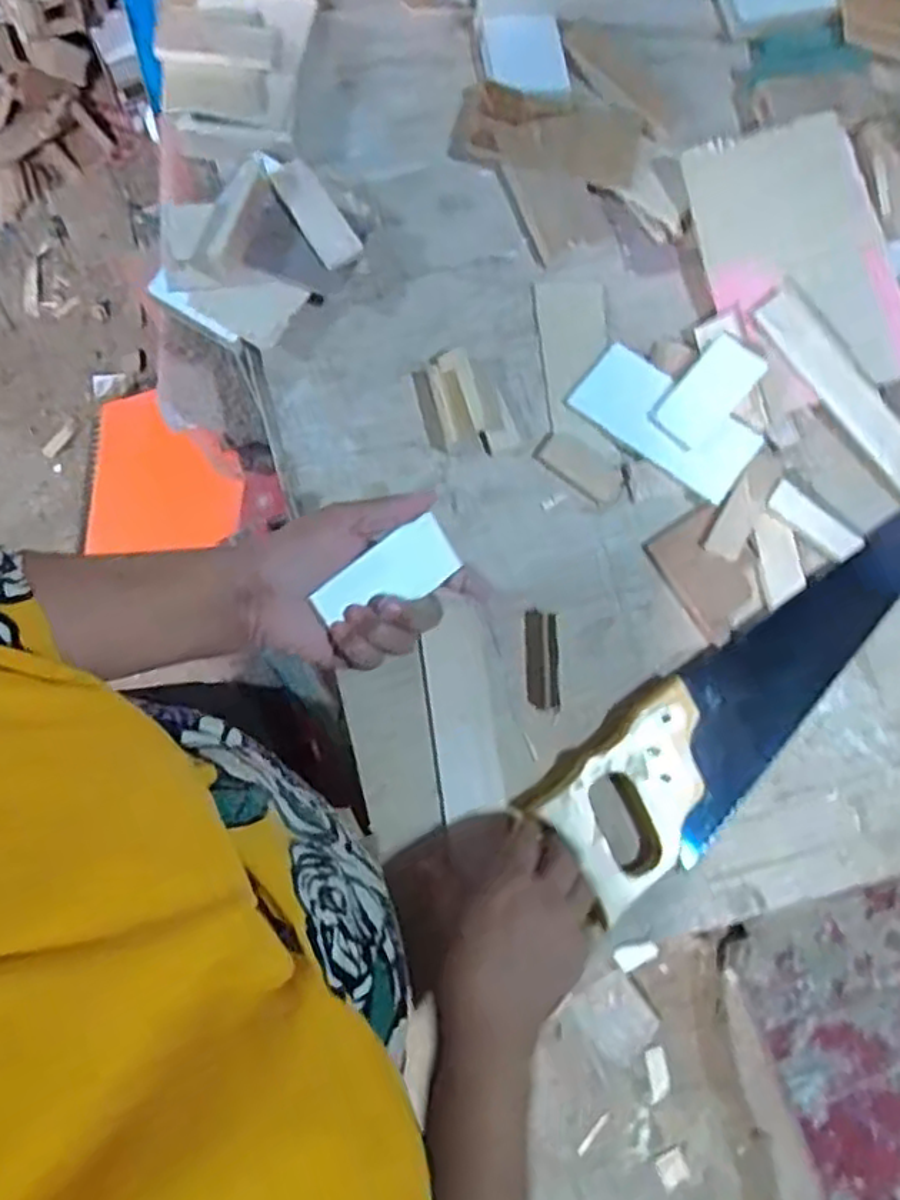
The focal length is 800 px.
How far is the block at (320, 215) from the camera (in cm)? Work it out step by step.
Edges: (272, 160), (345, 268)
True size ~ 9.7 cm
Apparent size = sqrt((345 - 272)**2 + (268 - 160)**2) = 130 px
Depth = focal length * true size / apparent size = 800 * 9.7 / 130 = 59.7 cm
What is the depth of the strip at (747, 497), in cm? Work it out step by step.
Edges: (773, 451), (716, 556)
True size ~ 8.9 cm
Apparent size = sqrt((773 - 716)**2 + (556 - 451)**2) = 119 px
Depth = focal length * true size / apparent size = 800 * 8.9 / 119 = 59.8 cm
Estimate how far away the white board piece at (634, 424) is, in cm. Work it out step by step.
Edges: (611, 345), (758, 454)
True size ~ 13.9 cm
Apparent size = sqrt((758 - 611)**2 + (454 - 345)**2) = 183 px
Depth = focal length * true size / apparent size = 800 * 13.9 / 183 = 60.8 cm
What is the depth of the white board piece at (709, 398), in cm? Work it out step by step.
Edges: (750, 348), (674, 440)
True size ~ 8.9 cm
Apparent size = sqrt((750 - 674)**2 + (440 - 348)**2) = 119 px
Depth = focal length * true size / apparent size = 800 * 8.9 / 119 = 59.8 cm
